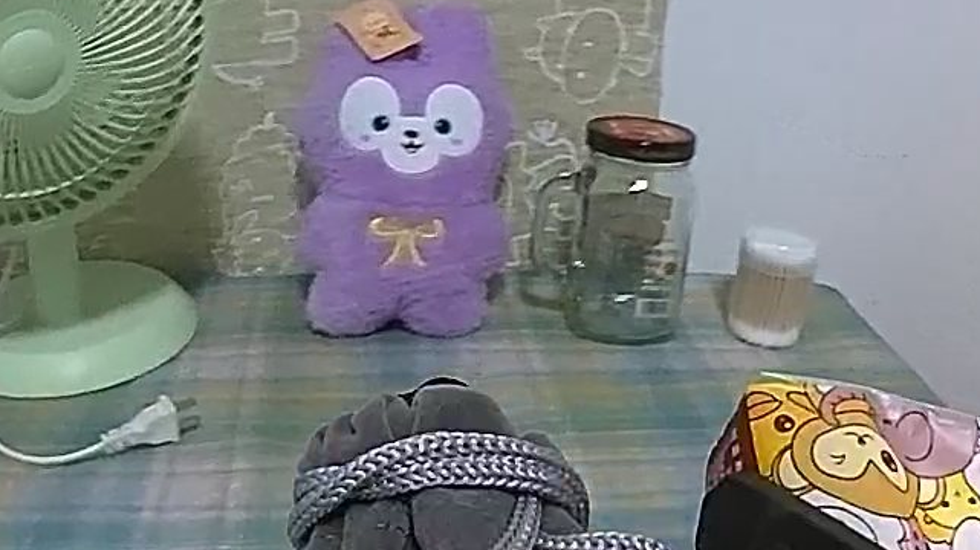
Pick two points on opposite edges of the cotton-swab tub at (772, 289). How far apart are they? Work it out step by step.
Actual span ≈ 8.4 cm
Edge pixels: (756, 345), (785, 229)
Span in pixels = √((785 - 756)² + (345 - 229)²) = 120 px
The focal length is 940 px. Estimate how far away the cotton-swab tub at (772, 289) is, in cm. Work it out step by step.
Distance from the camera = focal length · actual span / span in pixels = 940 · 8.4 / 120 = 65.8 cm
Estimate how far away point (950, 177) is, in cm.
71.5
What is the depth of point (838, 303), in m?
0.711
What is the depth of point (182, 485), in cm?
47.1
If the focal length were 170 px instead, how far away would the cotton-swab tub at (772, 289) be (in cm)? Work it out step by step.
Distance from the camera = focal length · actual span / span in pixels = 170 · 8.4 / 120 = 11.9 cm
